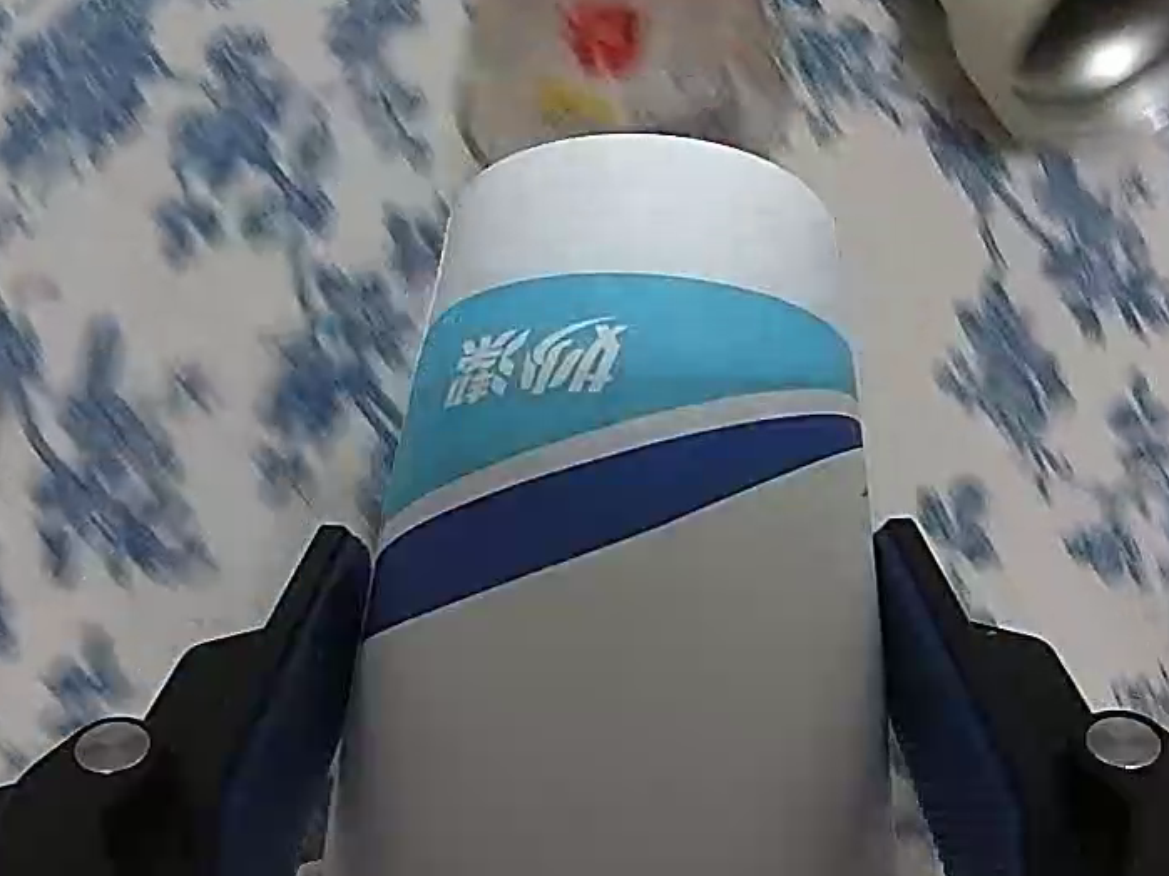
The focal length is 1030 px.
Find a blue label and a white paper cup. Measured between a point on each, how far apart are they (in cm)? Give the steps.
Blue label: pixel (524, 365), depth ≈ 10.1 cm
White paper cup: pixel (617, 691), depth ≈ 8.4 cm
Gap across the image ≈ 2.9 cm
Depth gap = 10.1 - 8.4 = 1.7 cm
Total distance = √(gap across the image² + depth gap²) = √(2.9² + 1.7²) = 3.4 cm
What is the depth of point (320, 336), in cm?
20.9
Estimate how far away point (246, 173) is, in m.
0.23
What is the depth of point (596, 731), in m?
0.08
